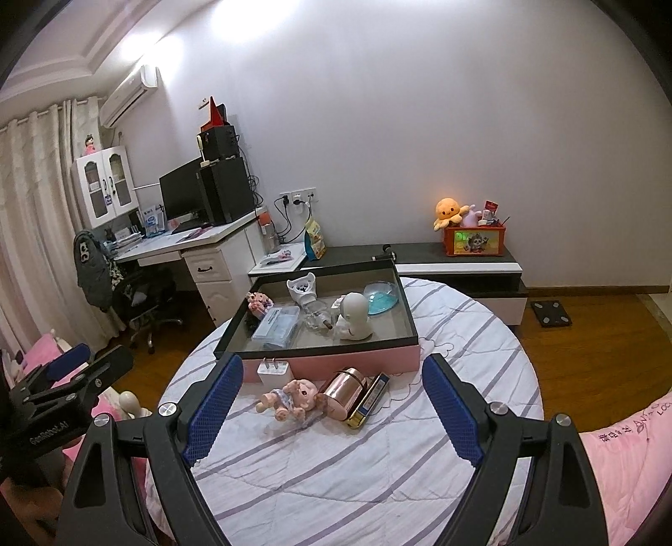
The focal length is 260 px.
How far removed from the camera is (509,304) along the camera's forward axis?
1.08 metres

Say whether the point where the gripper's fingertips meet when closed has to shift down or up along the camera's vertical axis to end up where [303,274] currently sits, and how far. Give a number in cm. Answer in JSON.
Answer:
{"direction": "up", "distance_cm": 6.4}

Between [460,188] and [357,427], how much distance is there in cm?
138.6

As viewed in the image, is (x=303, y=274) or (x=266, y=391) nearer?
(x=266, y=391)

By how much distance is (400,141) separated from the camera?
3.934ft

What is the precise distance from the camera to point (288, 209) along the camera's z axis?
1560mm

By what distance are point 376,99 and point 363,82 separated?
0.412 ft

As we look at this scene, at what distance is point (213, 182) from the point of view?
4.080 ft

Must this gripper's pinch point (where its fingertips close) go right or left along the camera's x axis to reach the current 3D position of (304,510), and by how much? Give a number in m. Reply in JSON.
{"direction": "left", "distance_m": 0.026}

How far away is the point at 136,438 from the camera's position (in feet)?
0.18

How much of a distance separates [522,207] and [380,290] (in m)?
1.33

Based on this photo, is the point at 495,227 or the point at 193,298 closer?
the point at 495,227

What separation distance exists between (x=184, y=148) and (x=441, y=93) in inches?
69.94

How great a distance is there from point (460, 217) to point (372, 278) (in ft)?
2.98

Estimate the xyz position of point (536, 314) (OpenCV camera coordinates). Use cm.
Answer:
(125.9, 16.1, 121.4)

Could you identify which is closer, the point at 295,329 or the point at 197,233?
the point at 295,329

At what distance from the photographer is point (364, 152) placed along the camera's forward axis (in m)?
1.28

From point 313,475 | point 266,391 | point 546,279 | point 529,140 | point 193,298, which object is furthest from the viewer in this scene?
point 193,298

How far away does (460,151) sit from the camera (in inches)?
44.42

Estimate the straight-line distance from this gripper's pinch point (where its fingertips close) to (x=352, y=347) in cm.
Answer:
17.8

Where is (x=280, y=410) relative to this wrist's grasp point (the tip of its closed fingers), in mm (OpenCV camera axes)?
(-55, 95, 123)

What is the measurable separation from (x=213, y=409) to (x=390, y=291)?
15.82 inches

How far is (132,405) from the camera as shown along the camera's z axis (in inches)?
20.98

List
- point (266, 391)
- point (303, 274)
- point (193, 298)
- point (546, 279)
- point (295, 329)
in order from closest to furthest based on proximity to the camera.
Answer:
1. point (266, 391)
2. point (295, 329)
3. point (303, 274)
4. point (546, 279)
5. point (193, 298)

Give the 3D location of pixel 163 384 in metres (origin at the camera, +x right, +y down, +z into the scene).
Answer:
(-1.053, 0.610, 1.303)

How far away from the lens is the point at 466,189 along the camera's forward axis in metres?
1.22

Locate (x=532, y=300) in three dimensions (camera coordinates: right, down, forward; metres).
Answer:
(1.334, 0.082, 1.330)
